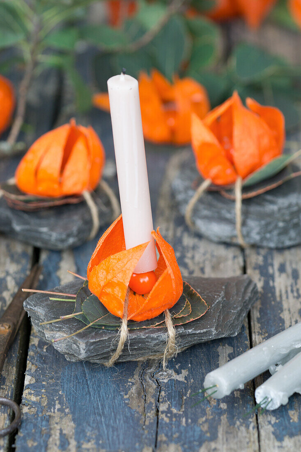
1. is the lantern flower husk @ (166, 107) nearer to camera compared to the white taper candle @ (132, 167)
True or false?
False
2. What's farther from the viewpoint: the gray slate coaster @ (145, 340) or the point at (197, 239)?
point at (197, 239)
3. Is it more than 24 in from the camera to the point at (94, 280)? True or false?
False
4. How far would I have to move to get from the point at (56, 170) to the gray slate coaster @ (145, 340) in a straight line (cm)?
12
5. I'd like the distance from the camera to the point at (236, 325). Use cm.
35
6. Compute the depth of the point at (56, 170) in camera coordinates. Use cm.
41
